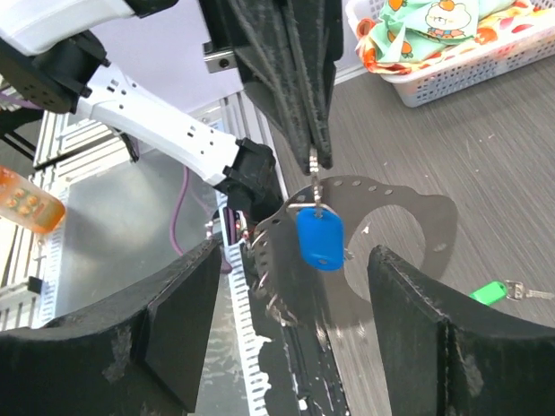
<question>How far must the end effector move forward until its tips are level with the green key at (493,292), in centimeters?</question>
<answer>approx. 14.6 centimeters</answer>
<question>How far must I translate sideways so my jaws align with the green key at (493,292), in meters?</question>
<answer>right by 0.249 meters</answer>
